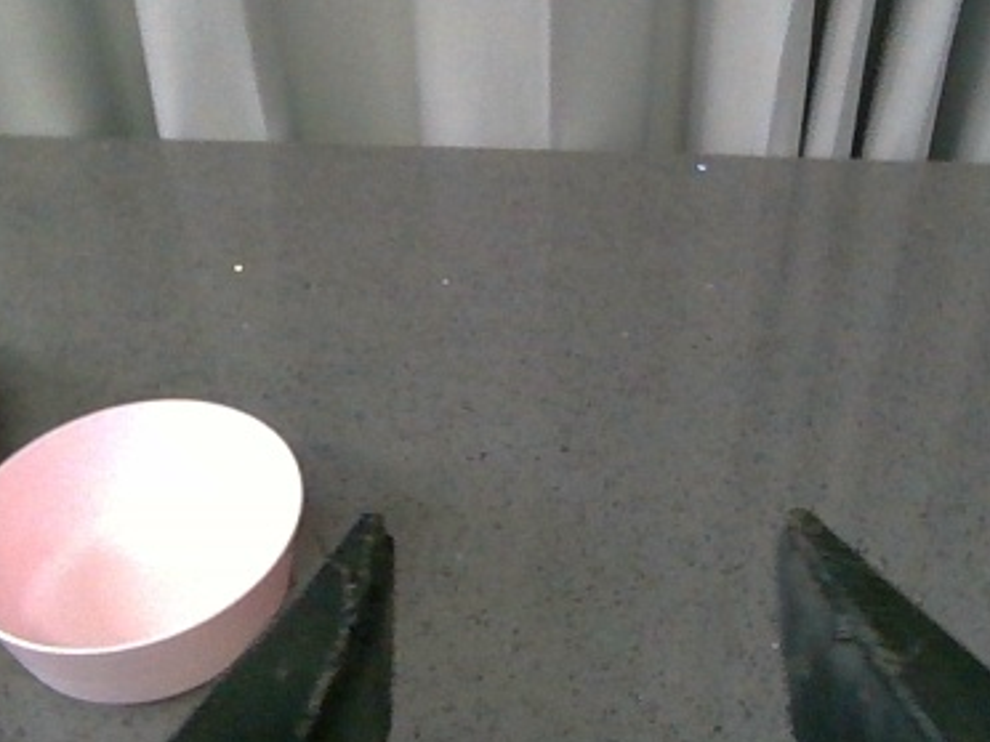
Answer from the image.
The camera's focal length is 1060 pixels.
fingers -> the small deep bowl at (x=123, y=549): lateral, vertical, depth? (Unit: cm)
left: 15.5 cm; down: 21.8 cm; forward: 23.1 cm
